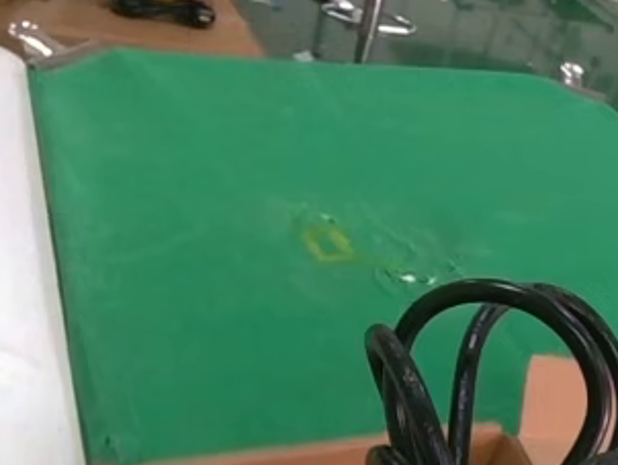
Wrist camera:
depth of point (584, 183) = 0.720 metres
depth of point (256, 396) = 0.437 metres
depth of point (375, 138) = 0.715 metres
depth of point (541, 119) = 0.816 metres
depth of point (539, 214) = 0.658 metres
depth of point (543, 382) = 0.403 metres
